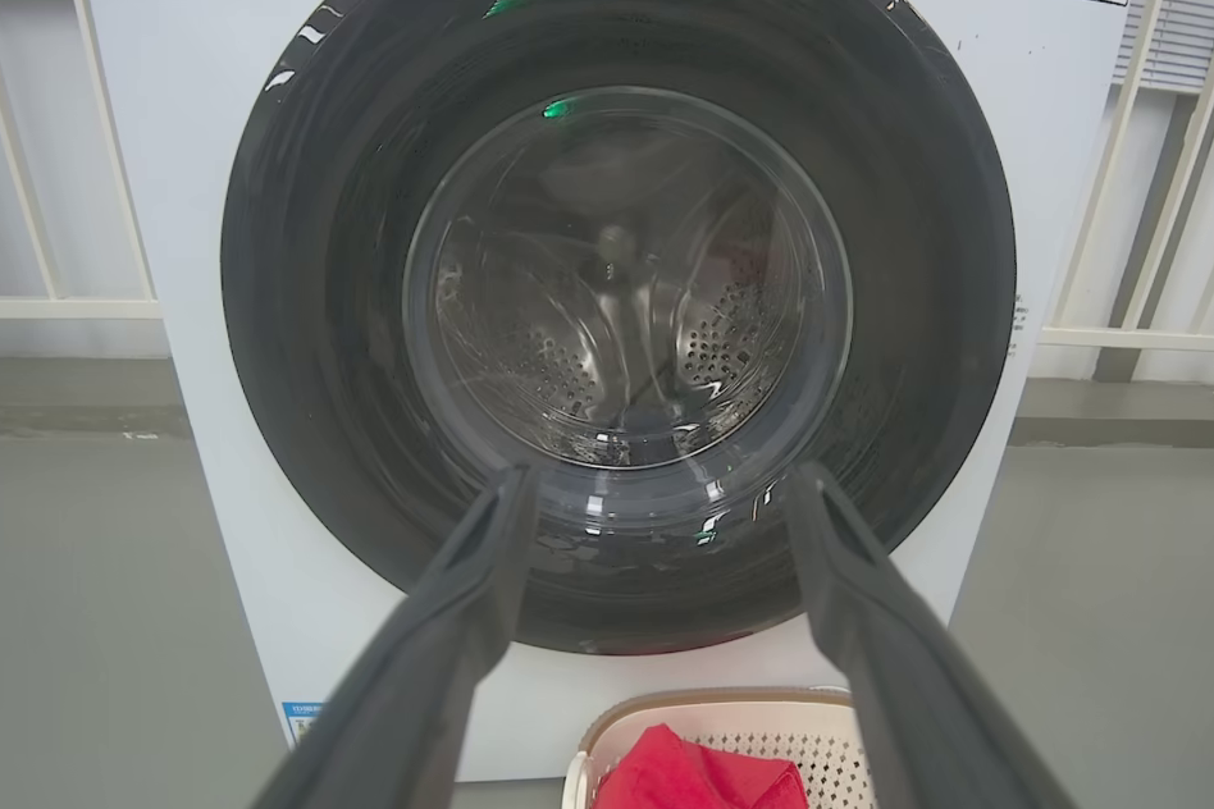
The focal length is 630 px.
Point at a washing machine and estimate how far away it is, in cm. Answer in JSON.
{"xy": [605, 199], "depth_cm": 40.7}
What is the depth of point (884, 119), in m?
0.351
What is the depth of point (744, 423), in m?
0.484
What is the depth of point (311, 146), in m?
0.334
